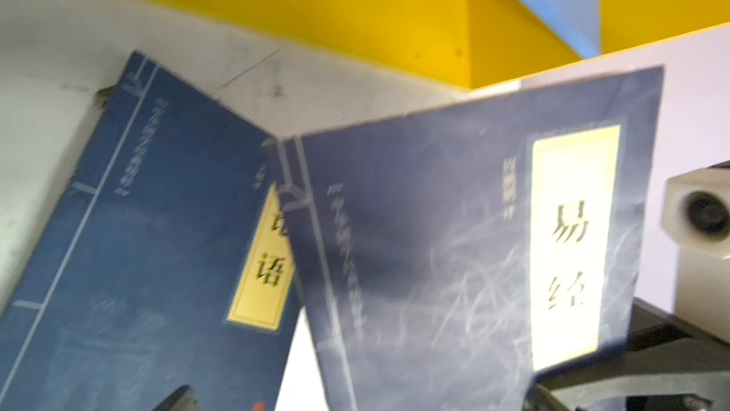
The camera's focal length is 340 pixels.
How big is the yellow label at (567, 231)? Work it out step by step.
True span ≈ 8.9 cm
Edge pixels: (554, 364), (577, 133)
Span in the image = √((577 - 554)² + (364 - 133)²) = 232 px
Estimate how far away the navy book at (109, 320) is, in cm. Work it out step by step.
True span ≈ 13.2 cm
Edge pixels: (21, 277), (274, 402)
Span in the image = √((274 - 21)² + (402 - 277)²) = 282 px
Depth = focal length · true span / span in the image = 340 · 13.2 / 282 = 15.9 cm
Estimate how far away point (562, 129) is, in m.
0.111
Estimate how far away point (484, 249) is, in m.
0.117
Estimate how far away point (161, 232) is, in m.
0.171
